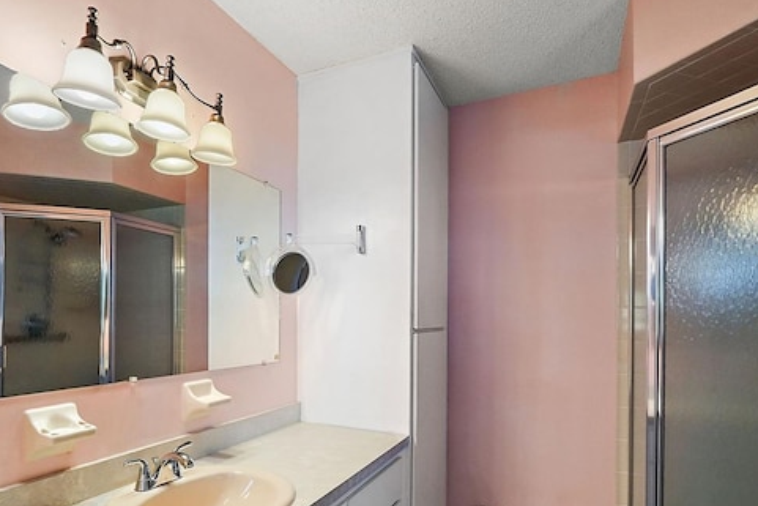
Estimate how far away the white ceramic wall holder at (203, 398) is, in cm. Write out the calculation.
Edge pixels: (182, 411), (231, 397)
True size ≈ 17.4 cm
Apparent size = √((231 − 182)² + (411 − 397)²) = 51 px
Focal length ≈ 460 px
Depth = focal length × true size / apparent size = 460 × 17.4 / 51 = 156.9 cm
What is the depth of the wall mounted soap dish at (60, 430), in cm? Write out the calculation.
Edge pixels: (24, 429), (97, 429)
True size ≈ 17.6 cm
Apparent size = 97 − 24 = 73 px
Depth = focal length × true size / apparent size = 460 × 17.6 / 73 = 110.9 cm
